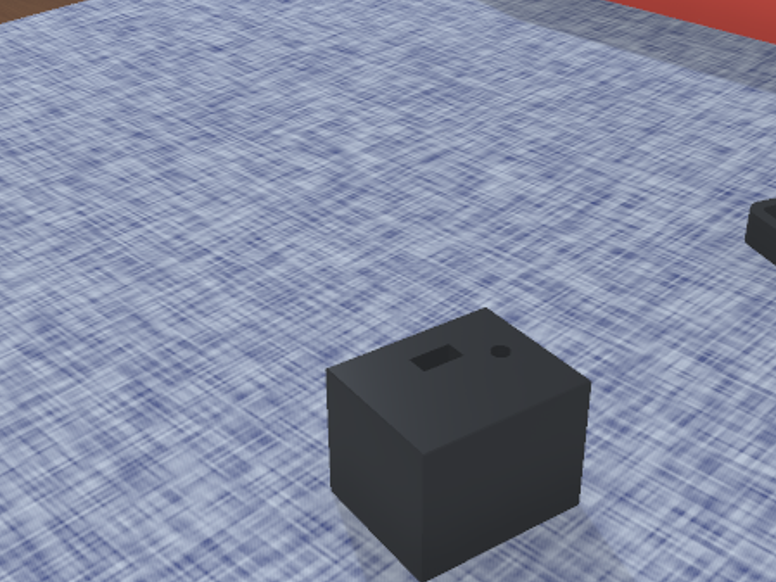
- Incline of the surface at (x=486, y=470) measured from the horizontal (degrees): 90
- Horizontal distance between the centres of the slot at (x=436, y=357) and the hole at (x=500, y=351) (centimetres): 2
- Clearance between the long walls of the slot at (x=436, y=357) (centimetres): 1
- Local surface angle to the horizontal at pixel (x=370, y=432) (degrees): 90
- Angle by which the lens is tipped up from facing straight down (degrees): 59
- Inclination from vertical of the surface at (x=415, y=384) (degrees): 90
